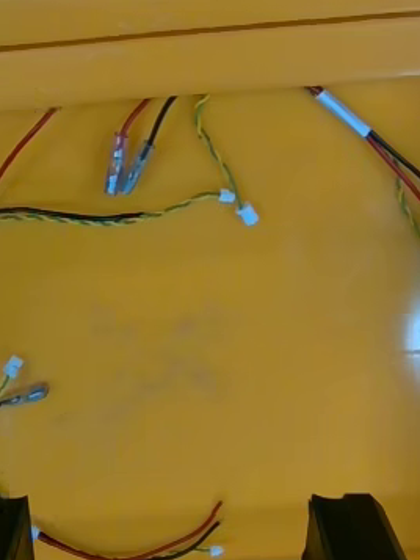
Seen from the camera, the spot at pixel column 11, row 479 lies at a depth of 31 centimetres.
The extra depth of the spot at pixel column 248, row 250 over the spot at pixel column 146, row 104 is 3 centimetres.
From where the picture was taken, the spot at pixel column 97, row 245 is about 24 centimetres away.
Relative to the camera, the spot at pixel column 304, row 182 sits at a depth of 24 centimetres.
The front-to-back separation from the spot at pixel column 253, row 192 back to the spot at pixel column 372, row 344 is 4 centimetres.
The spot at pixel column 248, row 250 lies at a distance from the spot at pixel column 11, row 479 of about 17 centimetres.
